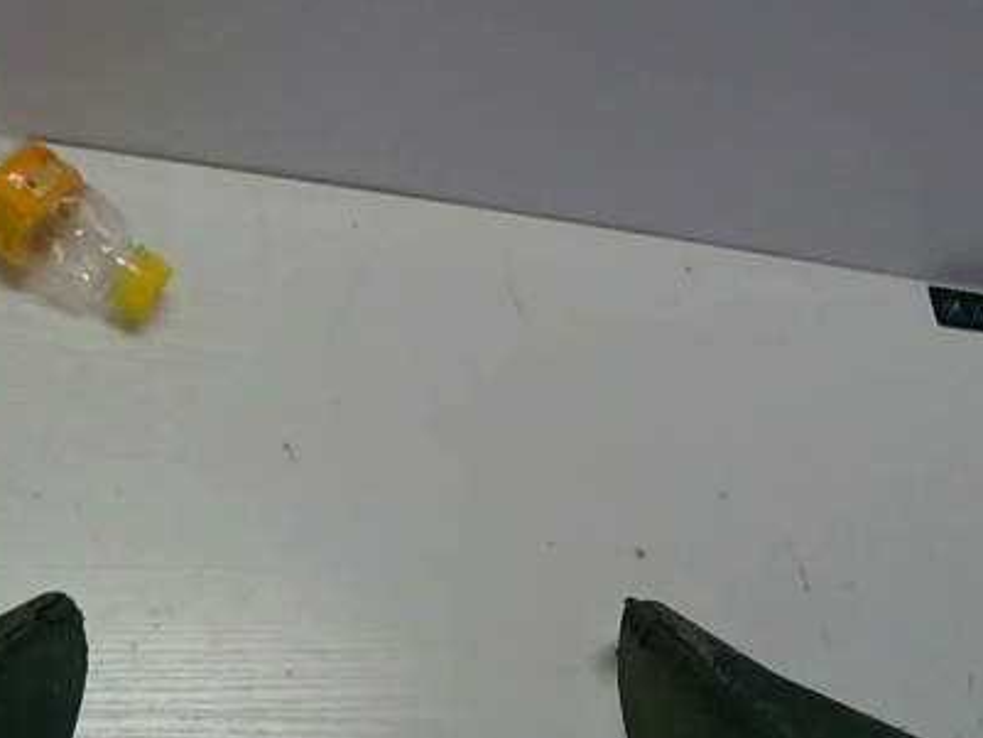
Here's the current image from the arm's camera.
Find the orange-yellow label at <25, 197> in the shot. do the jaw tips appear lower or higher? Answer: Lower.
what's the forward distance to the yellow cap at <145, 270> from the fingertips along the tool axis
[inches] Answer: 12.0 in.
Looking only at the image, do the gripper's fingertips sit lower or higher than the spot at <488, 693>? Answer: Higher.
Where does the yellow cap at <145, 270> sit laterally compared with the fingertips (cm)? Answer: Left 11.1 cm.
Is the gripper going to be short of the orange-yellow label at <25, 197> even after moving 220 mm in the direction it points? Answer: Yes.
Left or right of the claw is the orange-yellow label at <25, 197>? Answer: Left.
